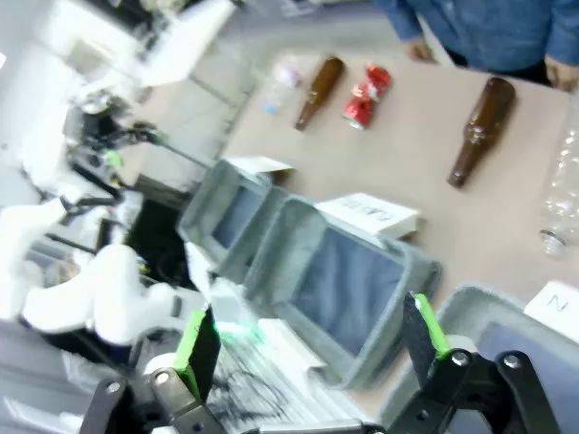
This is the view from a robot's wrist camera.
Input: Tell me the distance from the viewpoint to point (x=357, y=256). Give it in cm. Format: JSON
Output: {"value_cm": 58.4}
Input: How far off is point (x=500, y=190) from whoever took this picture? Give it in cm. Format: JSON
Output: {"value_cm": 44.5}
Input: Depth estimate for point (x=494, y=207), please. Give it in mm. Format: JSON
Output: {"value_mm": 444}
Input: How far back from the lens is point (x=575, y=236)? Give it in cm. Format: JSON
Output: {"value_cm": 34.4}
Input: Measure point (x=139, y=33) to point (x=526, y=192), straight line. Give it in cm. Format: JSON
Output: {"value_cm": 594.4}
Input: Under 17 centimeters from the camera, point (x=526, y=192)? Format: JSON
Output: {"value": false}
